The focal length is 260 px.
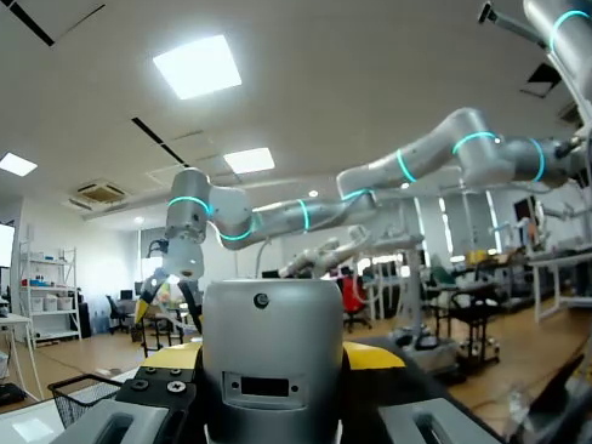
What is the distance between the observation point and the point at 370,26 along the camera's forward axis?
148.3 cm

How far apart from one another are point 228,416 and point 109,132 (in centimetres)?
307.8

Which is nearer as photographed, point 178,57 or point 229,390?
point 229,390

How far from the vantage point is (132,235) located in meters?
5.455

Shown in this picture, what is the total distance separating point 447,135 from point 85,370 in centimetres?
358.9

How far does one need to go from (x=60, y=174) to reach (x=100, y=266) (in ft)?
8.551

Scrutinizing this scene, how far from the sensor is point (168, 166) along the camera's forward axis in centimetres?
321.0

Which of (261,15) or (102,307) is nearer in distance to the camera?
(261,15)

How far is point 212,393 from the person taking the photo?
70 millimetres

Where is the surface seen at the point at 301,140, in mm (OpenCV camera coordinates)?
(78, -1034, 3134)

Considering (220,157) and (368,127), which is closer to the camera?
(368,127)

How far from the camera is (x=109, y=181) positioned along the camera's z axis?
317.7 cm

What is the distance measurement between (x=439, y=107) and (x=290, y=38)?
1.936m

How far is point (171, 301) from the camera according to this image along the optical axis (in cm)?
218.6

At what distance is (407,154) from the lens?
0.632m

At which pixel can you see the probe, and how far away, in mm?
(272, 409), 66 mm

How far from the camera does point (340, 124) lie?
9.325ft

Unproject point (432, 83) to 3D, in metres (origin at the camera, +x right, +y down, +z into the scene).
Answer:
(1.415, -1.429, 2.084)
